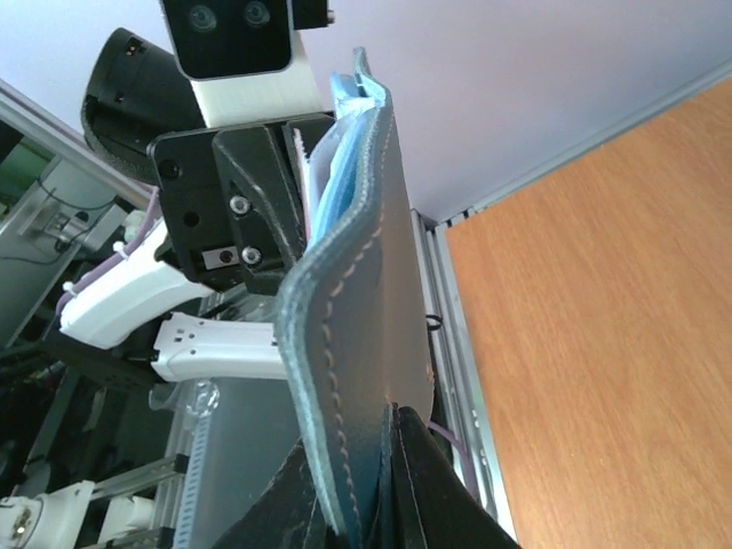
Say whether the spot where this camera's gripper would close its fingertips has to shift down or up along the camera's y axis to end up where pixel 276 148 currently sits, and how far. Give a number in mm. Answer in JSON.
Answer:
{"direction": "up", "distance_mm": 76}

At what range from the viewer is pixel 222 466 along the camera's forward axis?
0.72 metres

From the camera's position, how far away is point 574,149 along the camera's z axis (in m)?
0.64

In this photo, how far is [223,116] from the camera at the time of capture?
0.568 feet

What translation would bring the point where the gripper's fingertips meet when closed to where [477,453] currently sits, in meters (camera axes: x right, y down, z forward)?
(0.123, 0.162, 0.385)

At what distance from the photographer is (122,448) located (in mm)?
2613

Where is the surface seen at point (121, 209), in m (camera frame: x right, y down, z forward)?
(-0.430, -0.110, 0.798)

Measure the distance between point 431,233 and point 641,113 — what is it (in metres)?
0.33

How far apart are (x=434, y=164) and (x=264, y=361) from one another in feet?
1.30

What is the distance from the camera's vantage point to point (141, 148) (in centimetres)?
23.8

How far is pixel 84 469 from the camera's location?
254.8cm

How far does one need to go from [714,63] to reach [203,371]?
726mm

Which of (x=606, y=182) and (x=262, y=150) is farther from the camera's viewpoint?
(x=606, y=182)

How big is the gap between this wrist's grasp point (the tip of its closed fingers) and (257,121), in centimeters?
12.7

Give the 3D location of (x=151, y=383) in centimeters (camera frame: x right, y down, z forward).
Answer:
(-22.1, 11.8, 46.8)

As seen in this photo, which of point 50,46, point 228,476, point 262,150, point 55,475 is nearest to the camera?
point 262,150

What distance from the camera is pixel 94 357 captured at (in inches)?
16.82

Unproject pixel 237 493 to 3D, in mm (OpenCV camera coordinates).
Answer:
(-187, 331, 666)

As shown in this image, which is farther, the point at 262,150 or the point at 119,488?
the point at 119,488

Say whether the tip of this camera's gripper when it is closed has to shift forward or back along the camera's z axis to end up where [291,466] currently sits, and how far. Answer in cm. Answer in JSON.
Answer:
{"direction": "back", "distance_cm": 2.9}

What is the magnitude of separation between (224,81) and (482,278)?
1.586 ft

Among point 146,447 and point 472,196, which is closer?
point 472,196

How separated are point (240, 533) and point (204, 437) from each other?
32.56 inches

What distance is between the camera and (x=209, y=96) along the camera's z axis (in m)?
0.17

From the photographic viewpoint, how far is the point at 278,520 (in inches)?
2.10

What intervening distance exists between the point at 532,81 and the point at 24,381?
3880mm

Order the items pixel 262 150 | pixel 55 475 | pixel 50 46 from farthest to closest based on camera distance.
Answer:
pixel 55 475
pixel 50 46
pixel 262 150
